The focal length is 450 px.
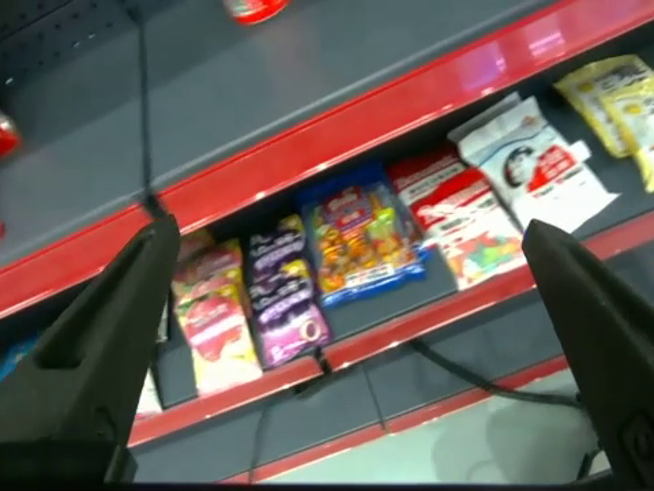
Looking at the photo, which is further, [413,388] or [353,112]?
[413,388]

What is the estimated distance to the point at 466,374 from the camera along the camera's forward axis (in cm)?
97.9

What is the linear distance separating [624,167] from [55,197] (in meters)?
0.76

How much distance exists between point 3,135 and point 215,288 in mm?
382

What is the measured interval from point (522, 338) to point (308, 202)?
22.89 inches

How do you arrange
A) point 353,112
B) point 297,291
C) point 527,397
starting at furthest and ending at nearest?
1. point 527,397
2. point 297,291
3. point 353,112

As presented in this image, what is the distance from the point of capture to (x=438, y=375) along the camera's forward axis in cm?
100.0

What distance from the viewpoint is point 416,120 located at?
35.0cm

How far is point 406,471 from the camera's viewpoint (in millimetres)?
1000

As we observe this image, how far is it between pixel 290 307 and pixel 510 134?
446 mm

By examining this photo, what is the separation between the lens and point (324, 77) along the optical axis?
0.36 m

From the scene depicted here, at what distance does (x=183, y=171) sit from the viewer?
1.181ft

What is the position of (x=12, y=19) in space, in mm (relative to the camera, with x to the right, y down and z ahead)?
(-358, -257, 506)

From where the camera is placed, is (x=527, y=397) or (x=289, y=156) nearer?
(x=289, y=156)

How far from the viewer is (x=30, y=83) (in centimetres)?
55.7

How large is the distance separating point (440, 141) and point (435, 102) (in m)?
0.48

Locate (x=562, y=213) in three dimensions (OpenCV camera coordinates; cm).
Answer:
(34.4, -4.6, 66.3)

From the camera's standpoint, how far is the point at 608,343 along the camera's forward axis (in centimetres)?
9.2

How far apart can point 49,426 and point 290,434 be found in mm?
1047

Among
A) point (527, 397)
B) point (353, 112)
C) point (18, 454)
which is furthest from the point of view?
point (527, 397)

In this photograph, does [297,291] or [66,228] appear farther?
[297,291]

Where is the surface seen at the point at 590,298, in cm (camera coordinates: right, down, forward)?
(5.7, 1.1, 9.8)

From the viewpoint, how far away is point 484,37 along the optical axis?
329 mm
